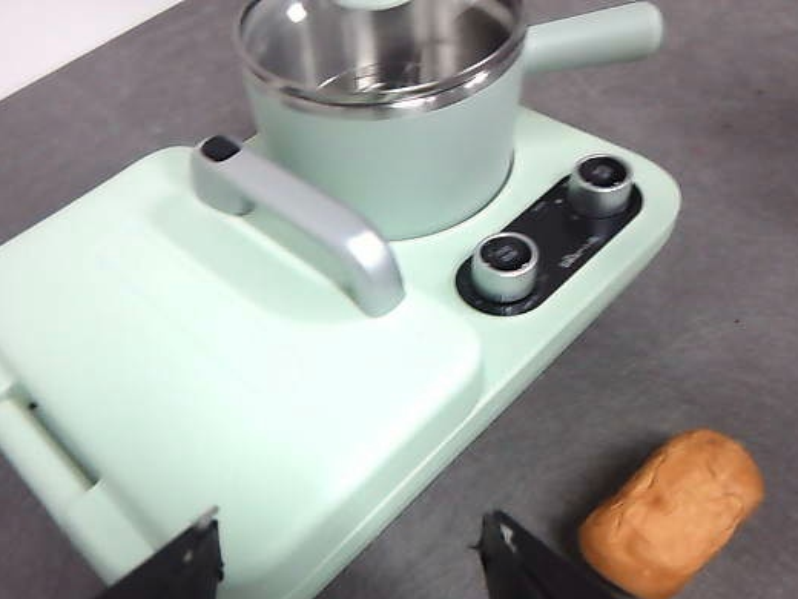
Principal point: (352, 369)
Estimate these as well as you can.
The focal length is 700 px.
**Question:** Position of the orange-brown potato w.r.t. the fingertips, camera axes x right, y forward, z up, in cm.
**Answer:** (14.2, 17.7, -3.8)

